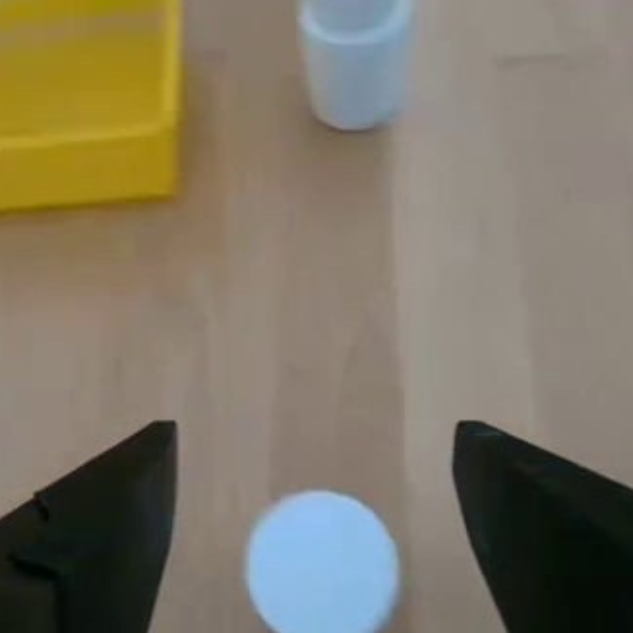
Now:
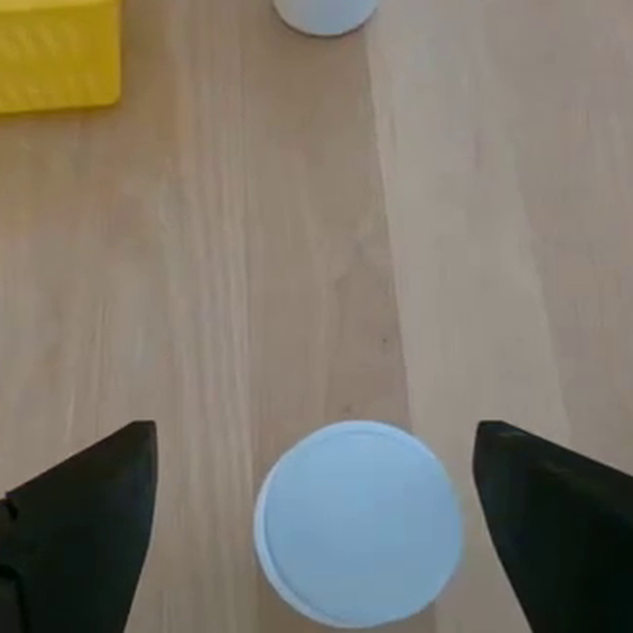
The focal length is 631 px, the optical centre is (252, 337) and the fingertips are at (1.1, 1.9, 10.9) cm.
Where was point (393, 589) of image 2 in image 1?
[341, 613]
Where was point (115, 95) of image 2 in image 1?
[170, 188]
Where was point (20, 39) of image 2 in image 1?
[95, 157]
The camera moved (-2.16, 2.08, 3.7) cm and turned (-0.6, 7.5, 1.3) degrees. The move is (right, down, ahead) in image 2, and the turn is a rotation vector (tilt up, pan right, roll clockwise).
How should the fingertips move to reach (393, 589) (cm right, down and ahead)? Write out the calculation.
Same point in image 1: (341, 613)
Lens distortion: small
With the camera's turn undone = (341, 613) rotated by (0.6, -7.5, -1.3) degrees = (264, 601)
Parallax in x = 264 - 393 = -129 px
Pixels from centre = 264 - 252 = 12 px
Depth = (focal length × move right - pixels from centre × move ahead) / parallax = (631 × (-2.16) - 12 × 3.7) / (-129) = (-1362.96 - 44.4) / (-129) = -1407.36 / (-129) = 10.9 cm
Right of the camera = (x - centre x) × depth / focal length = (393 - 252) × 10.9 / 631 = 2.4 cm
Down from the camera = (y - centre y) × depth / focal length = (589 - 337) × 10.9 / 631 = 4.4 cm
Offset = (right, down, depth) - fingertips = (2.4, 4.4, 10.9) - (1.1, 1.9, 10.9) = (1.3, 2.5, 0.0) cm
Would the fingertips close on that exact spot? no
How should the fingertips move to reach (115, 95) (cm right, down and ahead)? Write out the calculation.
Same point in image 1: (170, 188)
Lens distortion: small
With the camera's turn undone = (170, 188) rotated by (0.6, -7.5, -1.3) degrees = (80, 180)
Parallax in y = 180 - 95 = 85 px
Pixels from centre = 180 - 337 = -157 px
Depth = (focal length × move down - pixels from centre × move ahead) / parallax = (631 × 2.08 - (-157) × 3.7) / 85 = (1312.48 - (-580.9)) / 85 = 1893.38 / 85 = 22.3 cm
Right of the camera = (x - centre x) × depth / focal length = (115 - 252) × 22.3 / 631 = -4.8 cm
Down from the camera = (y - centre y) × depth / focal length = (95 - 337) × 22.3 / 631 = -8.6 cm
Offset = (right, down, depth) - fingertips = (-4.8, -8.6, 22.3) - (1.1, 1.9, 10.9) = (-5.9, -10.5, 11.4) cm
Would the fingertips close on that exact spot? no
